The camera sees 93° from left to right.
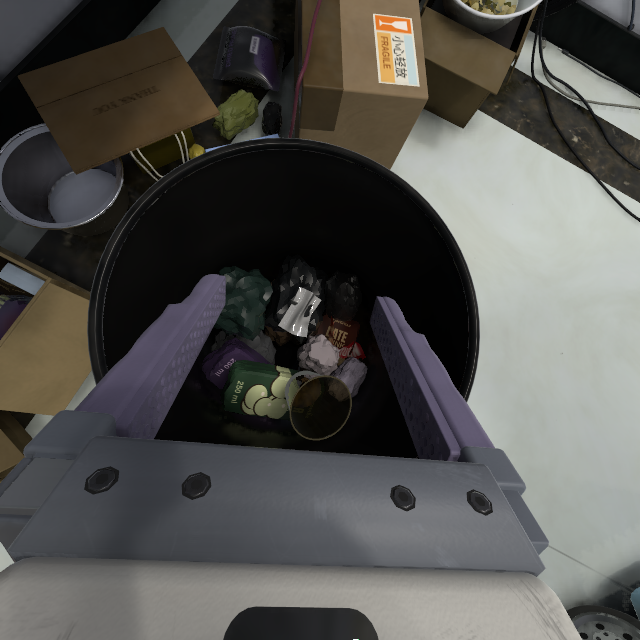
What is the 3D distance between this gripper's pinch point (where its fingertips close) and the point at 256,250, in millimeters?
237

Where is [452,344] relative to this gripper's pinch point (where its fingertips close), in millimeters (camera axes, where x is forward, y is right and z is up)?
(87, 121, -32)

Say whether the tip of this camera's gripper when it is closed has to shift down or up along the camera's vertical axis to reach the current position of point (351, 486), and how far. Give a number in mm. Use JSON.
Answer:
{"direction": "down", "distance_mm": 42}

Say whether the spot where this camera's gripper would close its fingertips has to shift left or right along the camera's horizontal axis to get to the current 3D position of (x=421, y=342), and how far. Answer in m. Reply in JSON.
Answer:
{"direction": "right", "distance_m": 0.053}

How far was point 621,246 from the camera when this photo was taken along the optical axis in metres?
0.635

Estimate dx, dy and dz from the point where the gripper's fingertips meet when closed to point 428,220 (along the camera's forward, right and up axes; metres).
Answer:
(0.084, 0.100, 0.071)

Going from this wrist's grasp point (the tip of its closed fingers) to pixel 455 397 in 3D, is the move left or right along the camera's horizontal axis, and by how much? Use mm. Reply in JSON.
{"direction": "right", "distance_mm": 55}

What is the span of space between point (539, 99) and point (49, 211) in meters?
1.000

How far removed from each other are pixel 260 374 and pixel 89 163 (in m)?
0.376

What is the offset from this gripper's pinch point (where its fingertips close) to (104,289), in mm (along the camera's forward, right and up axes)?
(29, -129, 9)

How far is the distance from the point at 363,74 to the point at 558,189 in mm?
511

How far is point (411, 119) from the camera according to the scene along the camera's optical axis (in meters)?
0.435

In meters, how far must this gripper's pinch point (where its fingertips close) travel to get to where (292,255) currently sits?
0.258

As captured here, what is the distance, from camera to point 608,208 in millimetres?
649

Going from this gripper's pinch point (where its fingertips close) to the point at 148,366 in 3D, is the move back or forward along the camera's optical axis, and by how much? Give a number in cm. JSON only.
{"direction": "back", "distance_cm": 7.8}

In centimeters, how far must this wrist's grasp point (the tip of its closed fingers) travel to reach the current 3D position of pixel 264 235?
21.3

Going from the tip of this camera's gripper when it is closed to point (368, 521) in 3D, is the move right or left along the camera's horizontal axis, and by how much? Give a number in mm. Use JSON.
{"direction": "right", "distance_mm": 19}

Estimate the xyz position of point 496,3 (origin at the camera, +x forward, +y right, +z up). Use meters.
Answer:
(0.505, 0.293, 0.525)

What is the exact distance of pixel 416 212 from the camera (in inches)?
10.08

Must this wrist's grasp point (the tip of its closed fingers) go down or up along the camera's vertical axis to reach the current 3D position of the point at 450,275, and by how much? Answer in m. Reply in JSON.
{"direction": "up", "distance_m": 0.026}
